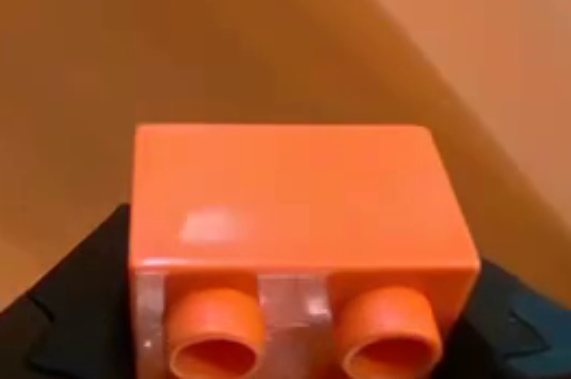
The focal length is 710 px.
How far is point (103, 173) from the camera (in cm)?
15.3
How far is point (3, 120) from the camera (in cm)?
15.1
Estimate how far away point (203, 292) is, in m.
0.067
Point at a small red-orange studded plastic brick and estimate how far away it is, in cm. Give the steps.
Pixel: (308, 262)
Edge pixels: (134, 312), (458, 312)
Size in pixels = 458 - 134 = 324 px
Physical size ≈ 3.2 cm
Depth = focal length × physical size / size in pixels = 710 × 3.2 / 324 = 7.0 cm
